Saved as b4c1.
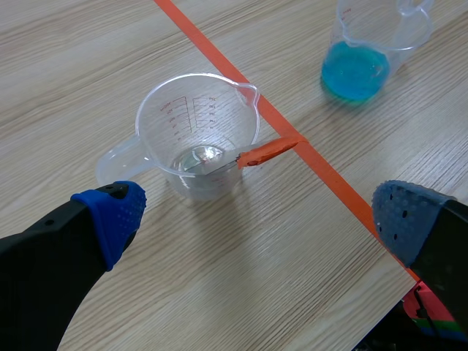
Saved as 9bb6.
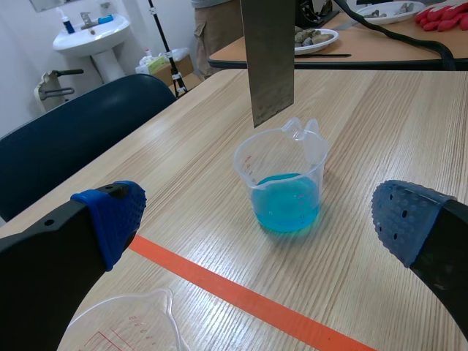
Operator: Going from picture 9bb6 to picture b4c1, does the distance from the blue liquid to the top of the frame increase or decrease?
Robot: Decrease.
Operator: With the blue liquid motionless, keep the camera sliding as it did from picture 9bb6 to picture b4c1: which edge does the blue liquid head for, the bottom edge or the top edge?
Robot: The top edge.
